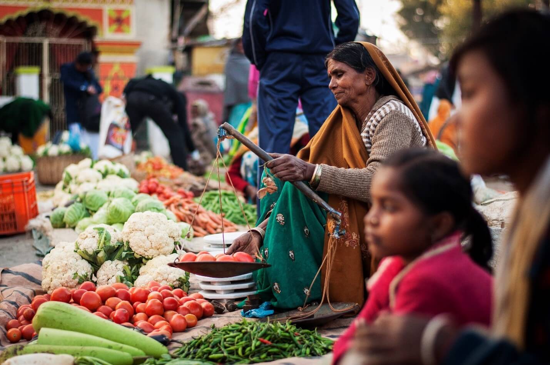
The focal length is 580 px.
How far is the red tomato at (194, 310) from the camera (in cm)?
313.7
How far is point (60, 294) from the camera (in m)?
3.141
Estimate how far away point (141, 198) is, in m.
5.105
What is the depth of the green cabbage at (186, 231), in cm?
489.1
